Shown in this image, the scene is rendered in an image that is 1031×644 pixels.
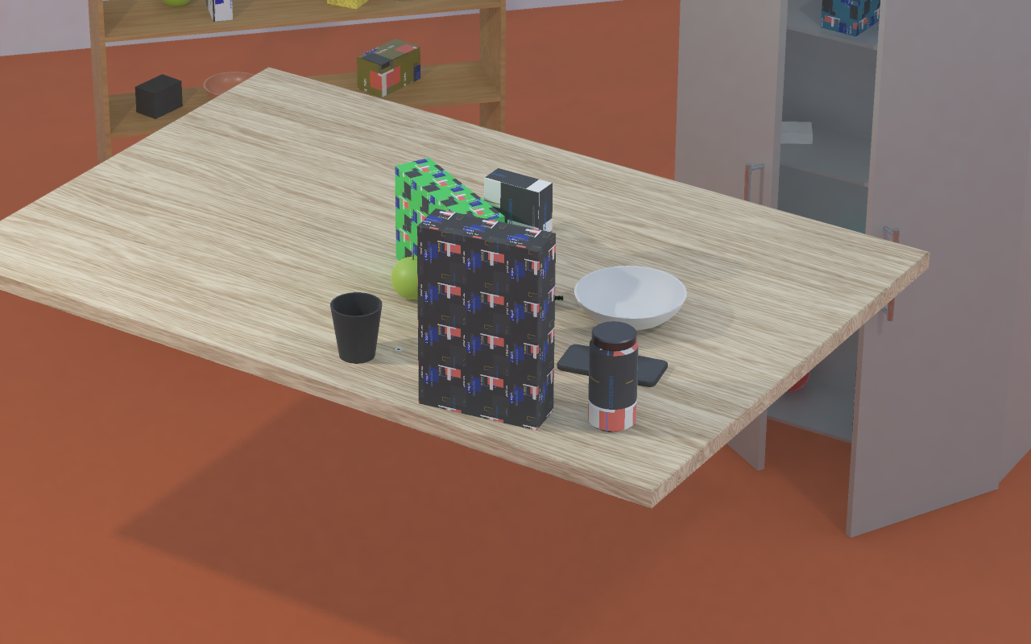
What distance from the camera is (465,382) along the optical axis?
14.903 ft

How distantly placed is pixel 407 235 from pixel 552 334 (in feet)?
1.62

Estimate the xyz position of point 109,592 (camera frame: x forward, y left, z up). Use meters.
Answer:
(5.461, 0.680, -0.453)

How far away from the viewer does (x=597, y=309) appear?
4.83 m

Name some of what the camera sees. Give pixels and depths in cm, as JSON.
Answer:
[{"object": "cup", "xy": [356, 325], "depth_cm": 465.3}, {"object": "box", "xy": [486, 318], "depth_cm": 447.9}]

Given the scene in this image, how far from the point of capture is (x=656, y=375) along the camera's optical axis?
15.261 ft

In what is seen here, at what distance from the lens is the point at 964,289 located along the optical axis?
216.87 inches

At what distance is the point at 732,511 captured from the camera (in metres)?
5.70

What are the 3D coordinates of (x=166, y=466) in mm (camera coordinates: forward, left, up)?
(5820, 624, -258)

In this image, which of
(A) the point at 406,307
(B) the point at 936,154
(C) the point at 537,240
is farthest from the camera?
(B) the point at 936,154

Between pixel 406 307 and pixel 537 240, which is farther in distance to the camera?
pixel 406 307

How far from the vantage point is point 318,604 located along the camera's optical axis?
17.818 ft

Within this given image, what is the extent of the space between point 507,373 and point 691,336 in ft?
1.25

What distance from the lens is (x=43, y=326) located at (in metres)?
6.28

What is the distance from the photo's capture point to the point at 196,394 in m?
6.05

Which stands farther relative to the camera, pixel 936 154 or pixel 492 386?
pixel 936 154

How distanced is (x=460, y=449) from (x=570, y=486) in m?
0.23

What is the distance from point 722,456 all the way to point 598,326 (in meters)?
1.41
